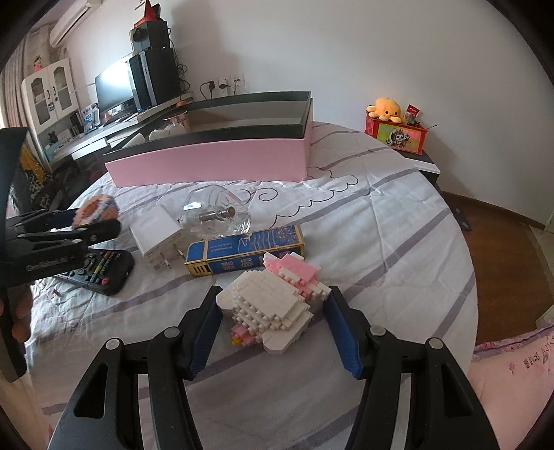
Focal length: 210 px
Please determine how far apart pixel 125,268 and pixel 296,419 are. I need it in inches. Approximately 6 inches.
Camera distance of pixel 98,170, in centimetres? Approximately 166 centimetres.
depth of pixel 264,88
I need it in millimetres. Approximately 1031 millimetres.
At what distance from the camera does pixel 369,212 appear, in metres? Approximately 0.16 metres.
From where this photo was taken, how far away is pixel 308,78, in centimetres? Approximately 94 centimetres.
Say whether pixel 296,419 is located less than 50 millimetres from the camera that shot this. No.
